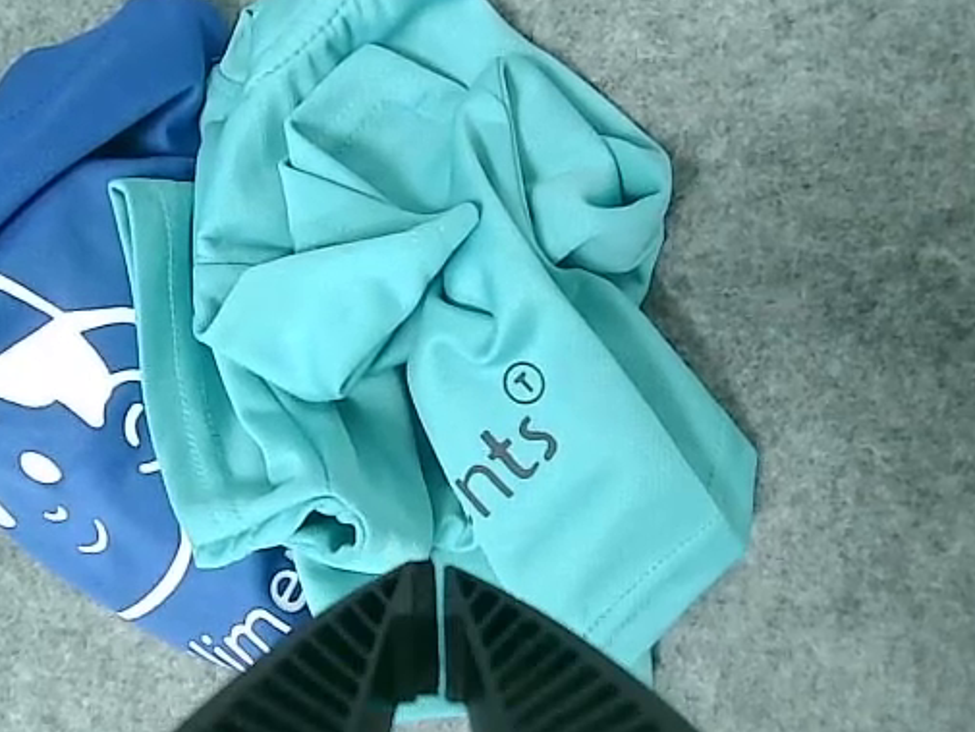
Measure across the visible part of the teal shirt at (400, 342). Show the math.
Actual size ≈ 14.9 cm
Endpoints: (148, 417), (654, 268)
Size in the image = √((654 − 148)² + (417 − 268)²) = 527 px
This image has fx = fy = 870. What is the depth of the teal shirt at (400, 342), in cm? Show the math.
Depth = focal length × actual size / size in the image = 870 × 14.9 / 527 = 24.6 cm
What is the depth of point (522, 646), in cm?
11.1
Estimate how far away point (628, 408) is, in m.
0.23
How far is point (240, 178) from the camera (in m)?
0.23
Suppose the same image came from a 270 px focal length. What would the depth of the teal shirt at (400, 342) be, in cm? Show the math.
Depth = focal length × actual size / size in the image = 270 × 14.9 / 527 = 7.6 cm
